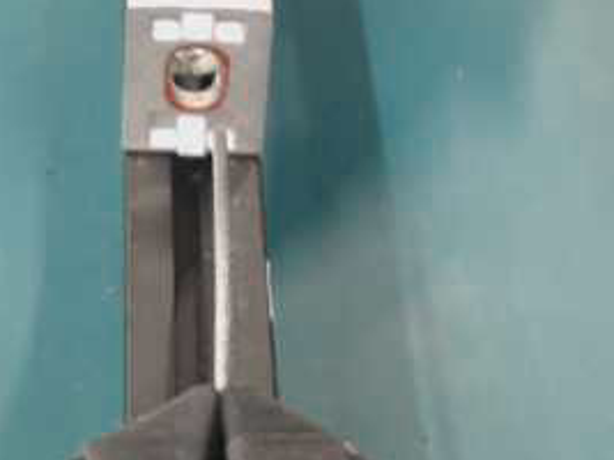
Q1. I want the one farther from the camera, the spot at (543, 47) or the spot at (341, 332).
A1. spot at (543, 47)

Q2. Is the camera more than 10 cm away from the spot at (72, 180)?
A2. Yes

Q3. Is the spot at (585, 399) more remote from the camera than the spot at (605, 86)?
A3. No

Q4. Need depth of the spot at (329, 263) from the camera. I need it in centimeters.
A4. 25.7

Q5. How distant is the spot at (341, 332) from the spot at (541, 120), in centimeters?
A5. 6.6

Q6. Estimate how far from the lens the spot at (541, 120) is. I need it in centimeters.
A6. 28.6

Q7. distance the spot at (72, 180) and the spot at (329, 263)
I need it in centimeters.
A7. 4.8

